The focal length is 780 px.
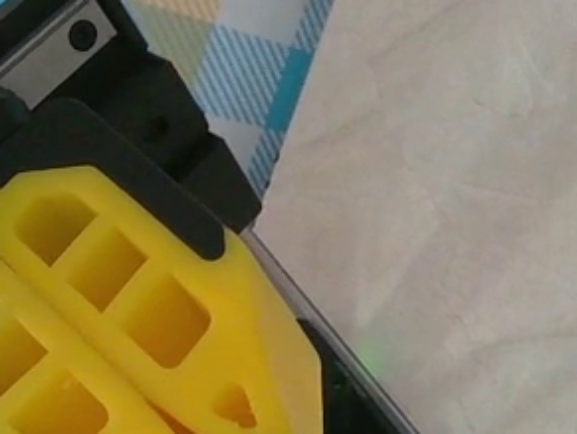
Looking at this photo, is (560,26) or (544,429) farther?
(560,26)

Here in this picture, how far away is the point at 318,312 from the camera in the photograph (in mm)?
666

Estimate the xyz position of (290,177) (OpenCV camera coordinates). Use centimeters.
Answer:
(0.1, -3.7, 74.7)

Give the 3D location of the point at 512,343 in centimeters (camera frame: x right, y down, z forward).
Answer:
(13.6, 7.8, 47.3)

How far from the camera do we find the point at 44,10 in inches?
5.86

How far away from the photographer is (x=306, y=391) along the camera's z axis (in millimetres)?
112

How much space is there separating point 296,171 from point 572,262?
1.105 feet

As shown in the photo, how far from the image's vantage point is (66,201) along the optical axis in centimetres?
11.6

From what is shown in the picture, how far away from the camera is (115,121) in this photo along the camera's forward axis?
0.158 metres

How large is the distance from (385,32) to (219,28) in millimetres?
196

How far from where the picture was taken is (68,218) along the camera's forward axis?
11.8cm

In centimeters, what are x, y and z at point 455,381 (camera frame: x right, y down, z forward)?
(11.0, 10.9, 51.0)

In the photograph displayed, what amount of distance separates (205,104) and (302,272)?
0.215 meters

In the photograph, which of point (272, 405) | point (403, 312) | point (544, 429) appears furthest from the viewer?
point (403, 312)

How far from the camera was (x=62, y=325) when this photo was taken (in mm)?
106

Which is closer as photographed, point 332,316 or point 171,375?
point 171,375

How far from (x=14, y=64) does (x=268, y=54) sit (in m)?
0.677

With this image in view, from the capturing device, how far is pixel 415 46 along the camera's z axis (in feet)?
2.000

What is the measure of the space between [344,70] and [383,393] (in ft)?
0.941

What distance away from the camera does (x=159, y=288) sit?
109 millimetres

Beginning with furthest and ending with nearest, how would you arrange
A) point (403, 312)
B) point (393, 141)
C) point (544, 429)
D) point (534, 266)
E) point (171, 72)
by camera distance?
point (393, 141) → point (403, 312) → point (534, 266) → point (544, 429) → point (171, 72)

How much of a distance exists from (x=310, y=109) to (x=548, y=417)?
0.384 metres

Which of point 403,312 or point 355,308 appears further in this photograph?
point 355,308
